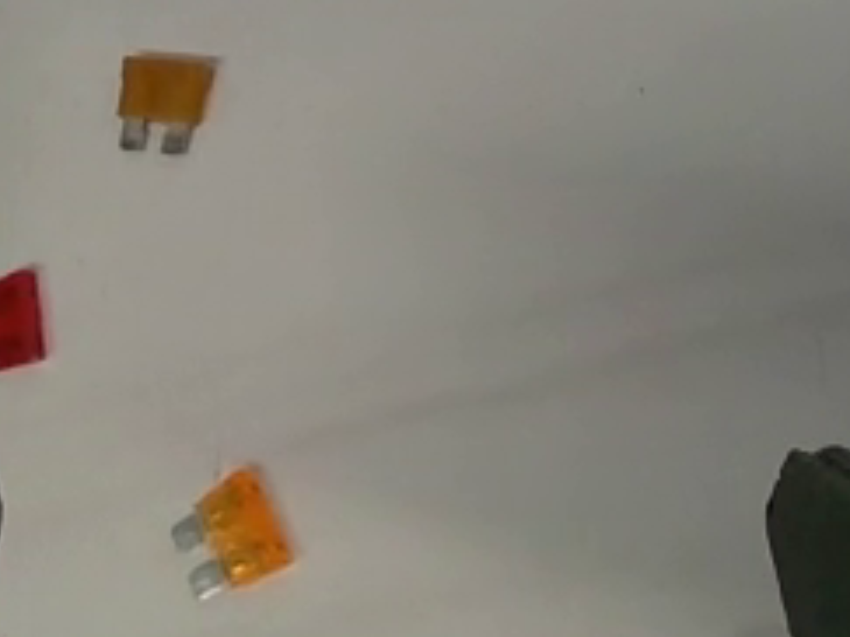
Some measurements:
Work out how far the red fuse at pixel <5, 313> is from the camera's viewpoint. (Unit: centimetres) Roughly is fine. 27 cm
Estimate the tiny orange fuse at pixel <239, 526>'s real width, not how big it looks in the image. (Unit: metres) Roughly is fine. 0.02 m
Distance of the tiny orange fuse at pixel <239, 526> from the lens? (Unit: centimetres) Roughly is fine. 25 cm
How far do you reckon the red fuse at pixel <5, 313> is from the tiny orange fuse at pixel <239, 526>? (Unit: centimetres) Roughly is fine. 7 cm
